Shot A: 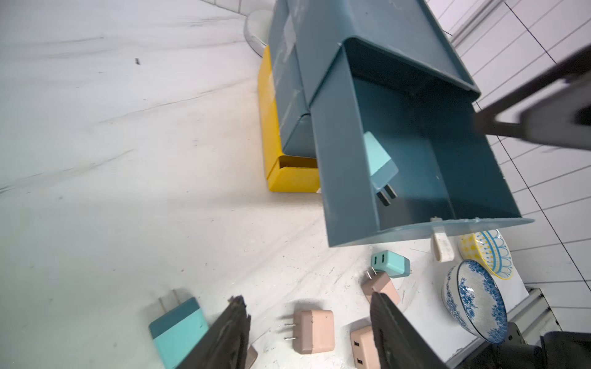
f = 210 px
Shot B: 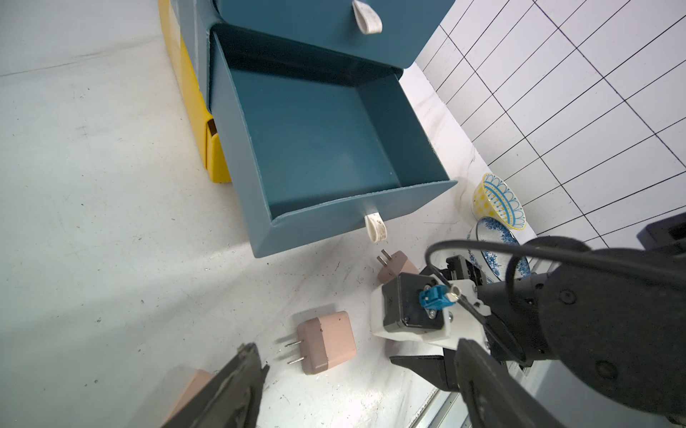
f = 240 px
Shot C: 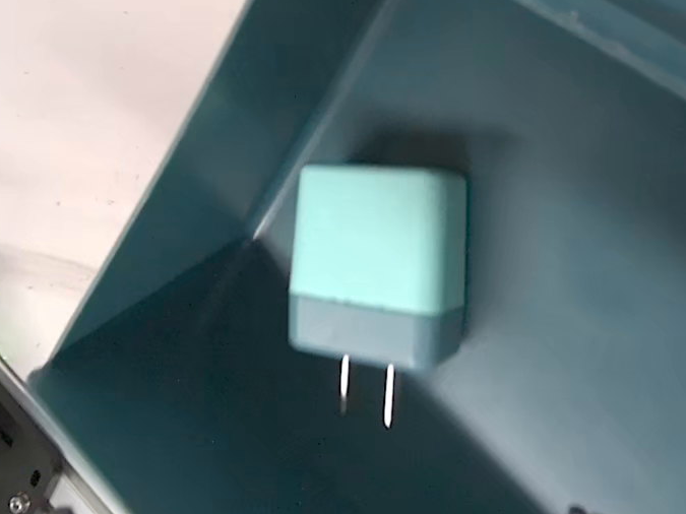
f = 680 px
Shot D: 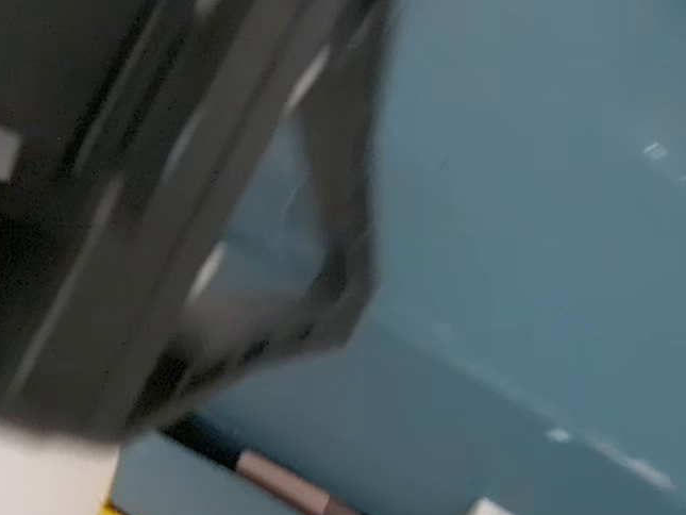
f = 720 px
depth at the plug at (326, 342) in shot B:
21.3 centimetres
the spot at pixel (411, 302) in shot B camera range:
19.4 centimetres
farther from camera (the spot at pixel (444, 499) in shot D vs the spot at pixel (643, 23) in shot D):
the spot at pixel (643, 23) in shot D
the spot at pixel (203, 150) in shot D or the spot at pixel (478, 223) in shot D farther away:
the spot at pixel (478, 223) in shot D
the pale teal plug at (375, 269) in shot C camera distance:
17.0 centimetres
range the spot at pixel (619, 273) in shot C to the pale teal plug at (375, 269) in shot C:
5.9 centimetres
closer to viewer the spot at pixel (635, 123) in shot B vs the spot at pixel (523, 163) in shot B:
the spot at pixel (635, 123) in shot B
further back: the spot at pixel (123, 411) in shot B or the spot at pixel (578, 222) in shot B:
the spot at pixel (578, 222) in shot B
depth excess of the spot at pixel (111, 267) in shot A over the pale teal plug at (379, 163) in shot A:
3.4 centimetres
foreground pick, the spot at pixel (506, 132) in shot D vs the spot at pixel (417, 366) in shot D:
the spot at pixel (417, 366) in shot D
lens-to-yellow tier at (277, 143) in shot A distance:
27.1 centimetres
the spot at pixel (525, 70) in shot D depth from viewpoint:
21.6 centimetres
